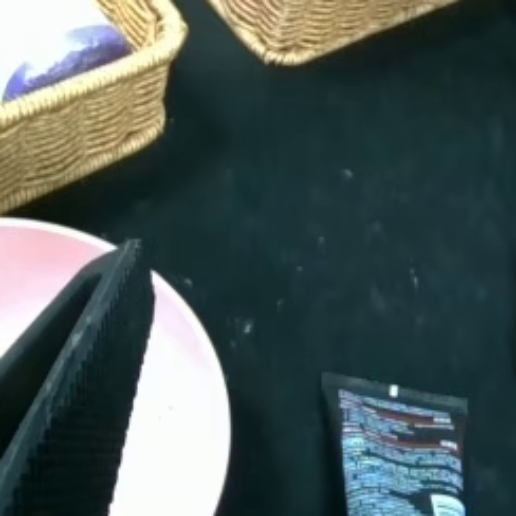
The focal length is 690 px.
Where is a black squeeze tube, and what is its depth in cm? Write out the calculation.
Pixel: (396, 426)
Endpoints: (347, 511), (464, 511)
Size in the image = 464 − 347 = 117 px
Physical size ≈ 5.1 cm
Depth = focal length × physical size ÷ size in the image = 690 × 5.1 ÷ 117 = 30.1 cm
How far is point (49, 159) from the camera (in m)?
0.30
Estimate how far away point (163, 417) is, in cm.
26.7
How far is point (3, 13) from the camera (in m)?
0.29
